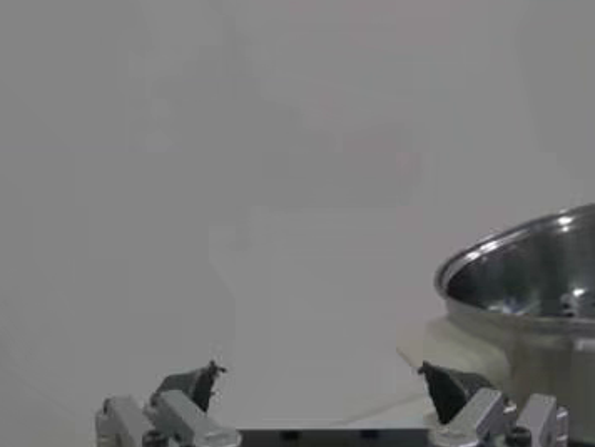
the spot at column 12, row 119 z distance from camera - 583 millimetres
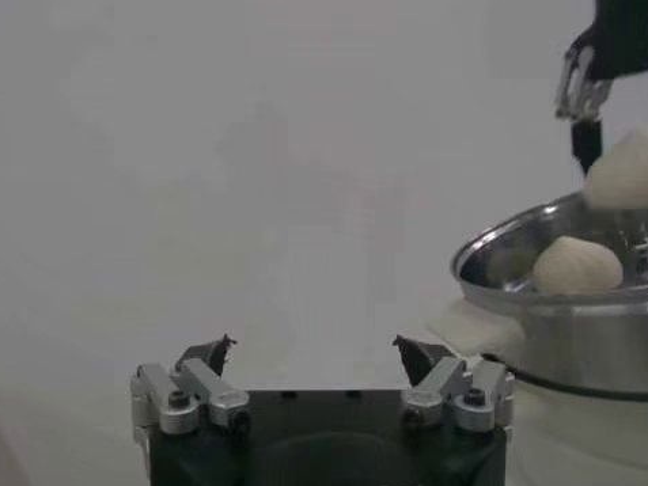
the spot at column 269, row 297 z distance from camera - 661 millimetres
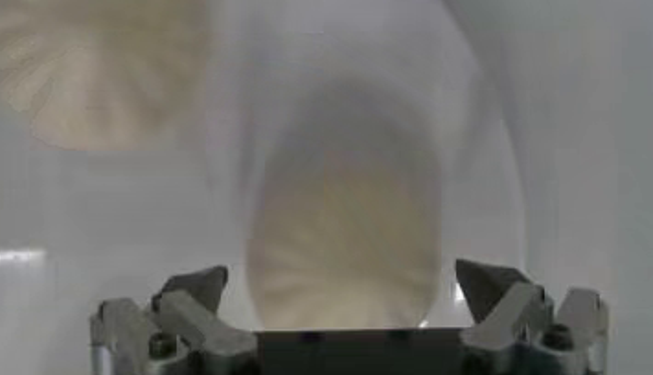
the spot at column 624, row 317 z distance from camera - 301 millimetres
